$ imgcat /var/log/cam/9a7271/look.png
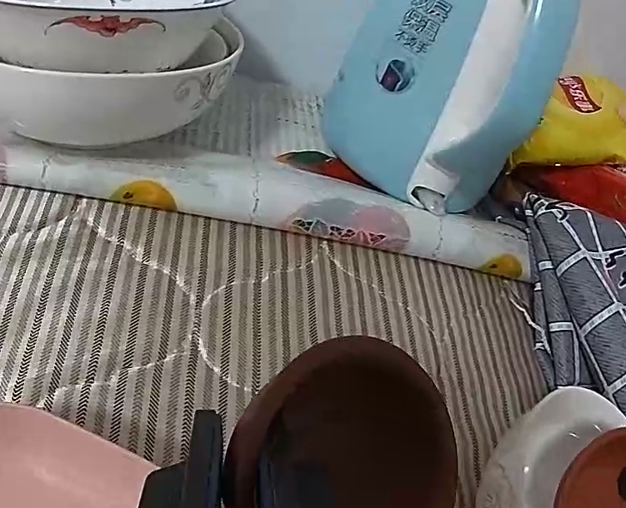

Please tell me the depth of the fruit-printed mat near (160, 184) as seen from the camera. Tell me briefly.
Estimated at 27.7cm.
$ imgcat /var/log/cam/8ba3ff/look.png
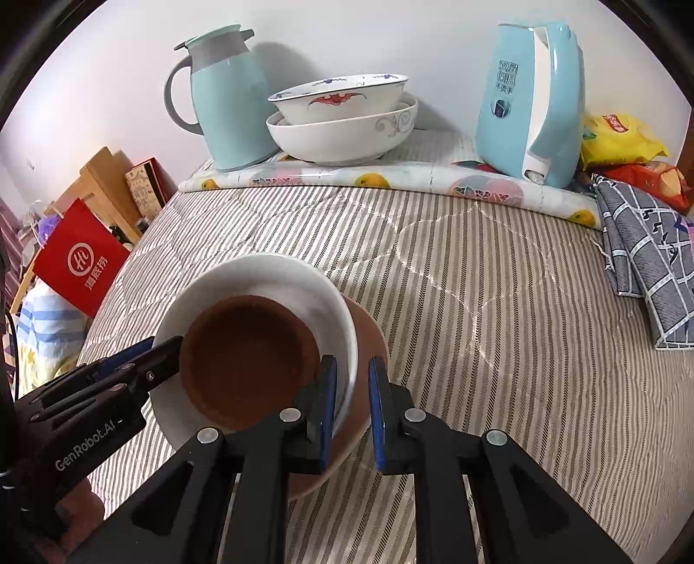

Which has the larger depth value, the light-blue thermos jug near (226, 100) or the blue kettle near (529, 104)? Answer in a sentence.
The light-blue thermos jug is further away.
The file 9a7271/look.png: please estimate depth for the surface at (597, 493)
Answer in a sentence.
It's about 19.4cm away.
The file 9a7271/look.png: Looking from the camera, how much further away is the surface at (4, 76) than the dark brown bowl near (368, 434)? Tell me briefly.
Close to 8.8cm.
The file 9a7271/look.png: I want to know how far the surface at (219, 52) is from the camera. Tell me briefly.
About 31.1cm from the camera.
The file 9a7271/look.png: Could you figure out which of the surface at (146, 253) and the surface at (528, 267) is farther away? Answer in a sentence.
The surface at (528, 267) is the more distant one.
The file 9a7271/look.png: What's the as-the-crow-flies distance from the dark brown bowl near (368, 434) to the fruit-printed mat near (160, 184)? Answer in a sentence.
I get 20.1cm.
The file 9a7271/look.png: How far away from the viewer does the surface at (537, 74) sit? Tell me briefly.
Somewhere near 24.4cm.
